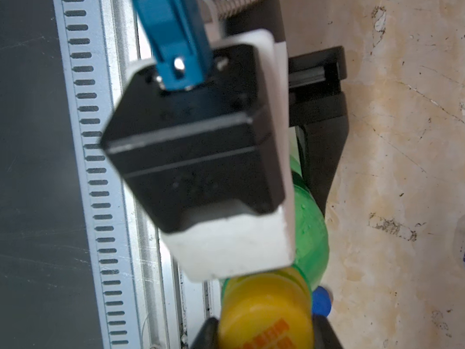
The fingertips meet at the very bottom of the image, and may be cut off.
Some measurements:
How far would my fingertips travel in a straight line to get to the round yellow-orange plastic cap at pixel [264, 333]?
0.7 inches
